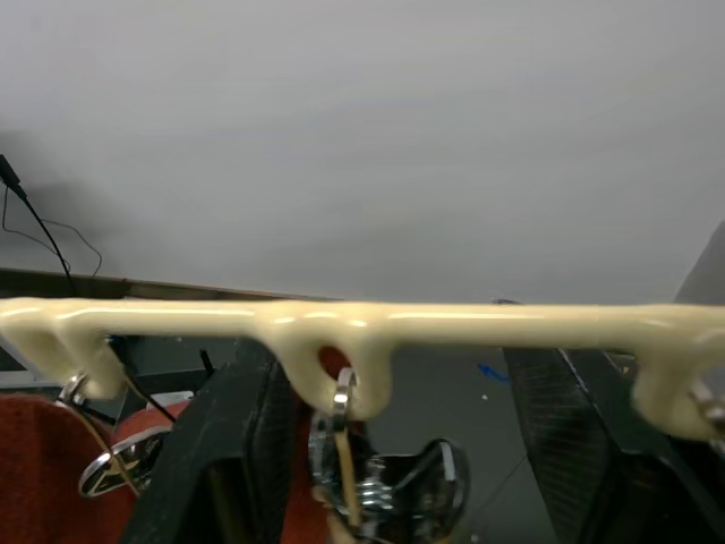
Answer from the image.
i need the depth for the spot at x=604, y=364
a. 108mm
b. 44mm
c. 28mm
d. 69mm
d
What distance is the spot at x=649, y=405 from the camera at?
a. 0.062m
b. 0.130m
a
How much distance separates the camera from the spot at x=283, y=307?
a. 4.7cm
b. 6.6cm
b
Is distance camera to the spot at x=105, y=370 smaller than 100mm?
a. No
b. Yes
b
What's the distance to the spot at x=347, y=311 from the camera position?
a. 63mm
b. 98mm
a
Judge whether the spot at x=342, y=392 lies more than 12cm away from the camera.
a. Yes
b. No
b
